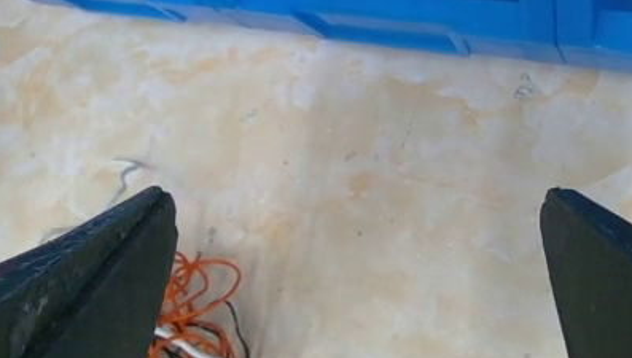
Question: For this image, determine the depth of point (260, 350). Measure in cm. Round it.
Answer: Close to 34 cm.

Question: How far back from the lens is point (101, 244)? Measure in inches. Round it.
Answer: Point (101, 244) sits about 4 in away.

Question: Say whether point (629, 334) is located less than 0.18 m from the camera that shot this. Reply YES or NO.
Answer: YES

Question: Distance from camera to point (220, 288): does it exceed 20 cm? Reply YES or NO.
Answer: YES

